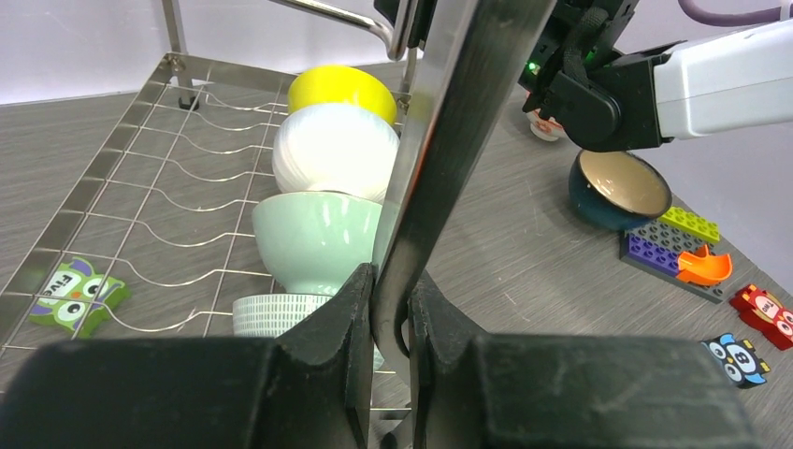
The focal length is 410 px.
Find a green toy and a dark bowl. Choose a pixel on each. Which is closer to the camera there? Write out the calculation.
Green toy: at (73, 284), depth ≈ 32.1 cm
Dark bowl: at (612, 184), depth ≈ 52.1 cm
Depths: 32.1 < 52.1
Answer: green toy
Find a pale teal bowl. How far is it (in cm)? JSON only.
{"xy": [315, 226], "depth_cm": 27.7}
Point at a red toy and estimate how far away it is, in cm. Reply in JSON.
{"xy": [767, 315], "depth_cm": 46.8}
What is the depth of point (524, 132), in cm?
62.8
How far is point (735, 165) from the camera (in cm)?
55.7
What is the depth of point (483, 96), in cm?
6.4
